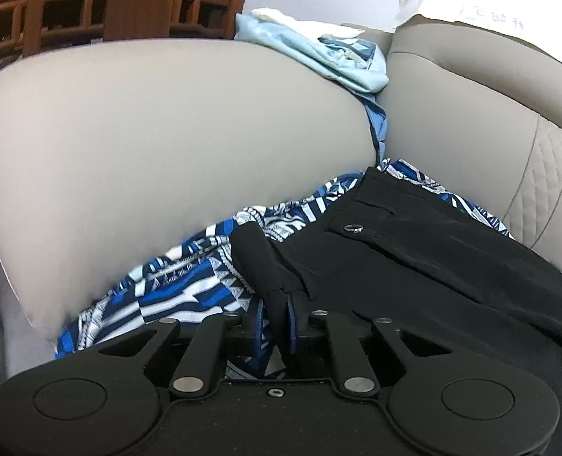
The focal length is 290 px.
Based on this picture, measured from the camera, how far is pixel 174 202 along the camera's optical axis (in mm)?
214

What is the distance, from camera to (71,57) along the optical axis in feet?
0.604

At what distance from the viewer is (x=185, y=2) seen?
76.8 centimetres

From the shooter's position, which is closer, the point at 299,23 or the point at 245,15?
the point at 245,15

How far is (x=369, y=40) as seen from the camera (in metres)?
0.578

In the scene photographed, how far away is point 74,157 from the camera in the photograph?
0.526ft

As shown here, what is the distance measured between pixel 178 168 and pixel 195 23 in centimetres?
95.0

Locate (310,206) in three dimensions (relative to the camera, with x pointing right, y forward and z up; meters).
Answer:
(0.034, 0.330, 0.024)

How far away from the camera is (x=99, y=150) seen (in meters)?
0.174

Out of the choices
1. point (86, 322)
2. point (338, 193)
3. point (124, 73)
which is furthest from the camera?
point (338, 193)

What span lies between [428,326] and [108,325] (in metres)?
0.215

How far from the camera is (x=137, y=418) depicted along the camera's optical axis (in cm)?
4.4

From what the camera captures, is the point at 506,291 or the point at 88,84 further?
the point at 506,291

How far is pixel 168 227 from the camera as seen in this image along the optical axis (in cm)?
21.0

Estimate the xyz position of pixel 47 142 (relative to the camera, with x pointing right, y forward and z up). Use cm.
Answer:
(-16.2, 14.8, 6.1)

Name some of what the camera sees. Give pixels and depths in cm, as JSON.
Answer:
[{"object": "black pants", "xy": [433, 265], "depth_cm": 22.8}, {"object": "beige sofa", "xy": [159, 139], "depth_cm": 20.9}, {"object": "patterned blue-and-white cloth", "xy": [183, 288], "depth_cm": 19.8}]

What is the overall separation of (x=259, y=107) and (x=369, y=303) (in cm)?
22.7

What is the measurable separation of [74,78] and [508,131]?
0.588m
